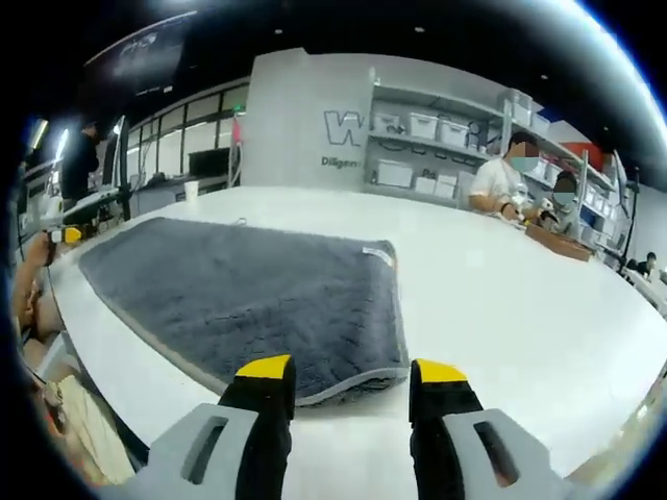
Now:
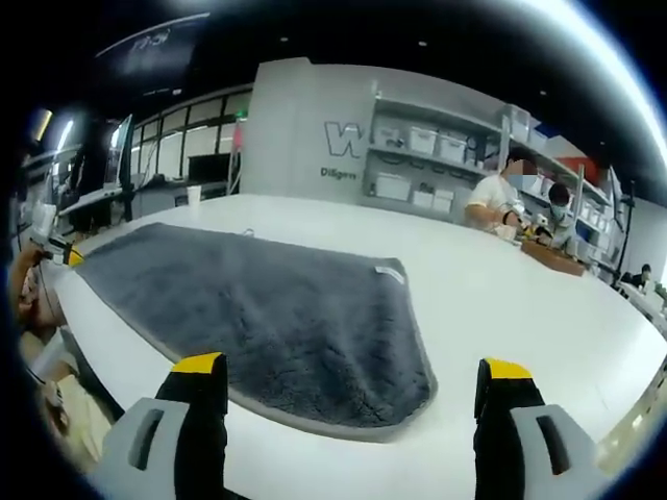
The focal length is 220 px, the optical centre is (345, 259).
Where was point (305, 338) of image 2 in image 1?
[281, 320]
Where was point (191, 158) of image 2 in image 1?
[191, 155]
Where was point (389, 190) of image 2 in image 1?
[390, 177]
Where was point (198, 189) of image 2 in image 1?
[195, 184]
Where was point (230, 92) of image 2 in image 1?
[228, 87]
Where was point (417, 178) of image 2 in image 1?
[419, 164]
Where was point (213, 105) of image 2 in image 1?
[210, 101]
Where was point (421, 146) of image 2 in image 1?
[422, 132]
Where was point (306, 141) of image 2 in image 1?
[306, 131]
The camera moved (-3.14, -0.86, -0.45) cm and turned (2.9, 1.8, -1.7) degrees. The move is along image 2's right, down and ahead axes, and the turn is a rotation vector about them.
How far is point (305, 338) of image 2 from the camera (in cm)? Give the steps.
Match in image 1: (281, 320)
Lens distortion: small
Corrected for the turn = (281, 320) rotated by (-2.9, -1.8, 1.7) degrees = (270, 331)
Shift in x = 270 - 305 = -35 px
Pixels from centre = 270 - 345 = -75 px
Depth = (focal length × move right - pixels from centre × move ahead) / shift = (220 × (-3.14) - (-75) × (-0.45)) / (-35) = (-690.8 - 33.75) / (-35) = -724.55 / (-35) = 20.7 cm
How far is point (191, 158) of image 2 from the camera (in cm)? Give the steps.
Match in image 1: (191, 155)
Lens distortion: too large to triangulate
Depth ≈ 289.1 cm
